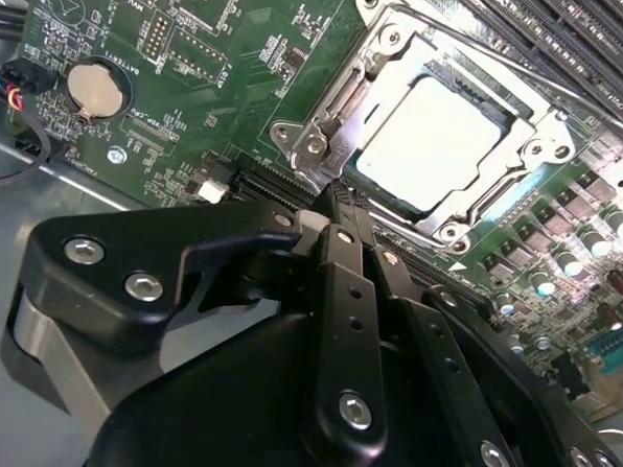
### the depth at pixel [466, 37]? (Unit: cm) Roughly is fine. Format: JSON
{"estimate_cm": 14}

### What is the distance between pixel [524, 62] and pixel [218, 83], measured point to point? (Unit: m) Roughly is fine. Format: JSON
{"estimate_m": 0.11}

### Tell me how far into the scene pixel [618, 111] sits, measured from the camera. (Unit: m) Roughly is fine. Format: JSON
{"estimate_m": 0.15}

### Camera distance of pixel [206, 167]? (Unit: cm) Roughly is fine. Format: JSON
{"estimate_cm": 17}

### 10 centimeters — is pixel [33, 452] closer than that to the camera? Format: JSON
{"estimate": false}

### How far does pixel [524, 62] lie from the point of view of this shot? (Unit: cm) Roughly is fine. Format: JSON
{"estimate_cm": 14}

